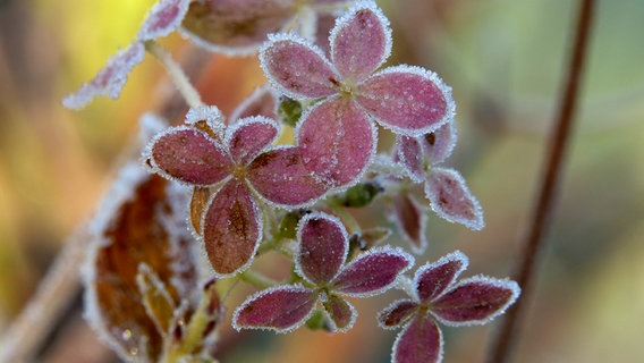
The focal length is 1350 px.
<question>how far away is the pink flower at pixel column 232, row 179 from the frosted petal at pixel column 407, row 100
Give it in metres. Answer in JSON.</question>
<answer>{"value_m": 0.029}</answer>
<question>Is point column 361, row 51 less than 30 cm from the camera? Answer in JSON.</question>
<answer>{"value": true}</answer>
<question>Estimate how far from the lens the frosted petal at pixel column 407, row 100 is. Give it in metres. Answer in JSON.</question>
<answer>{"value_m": 0.201}</answer>
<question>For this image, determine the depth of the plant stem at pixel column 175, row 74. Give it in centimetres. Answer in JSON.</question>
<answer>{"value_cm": 22.7}</answer>
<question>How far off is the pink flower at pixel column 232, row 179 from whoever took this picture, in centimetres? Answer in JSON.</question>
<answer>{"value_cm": 20.2}</answer>
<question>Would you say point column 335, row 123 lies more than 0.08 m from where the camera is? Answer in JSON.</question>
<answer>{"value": true}</answer>
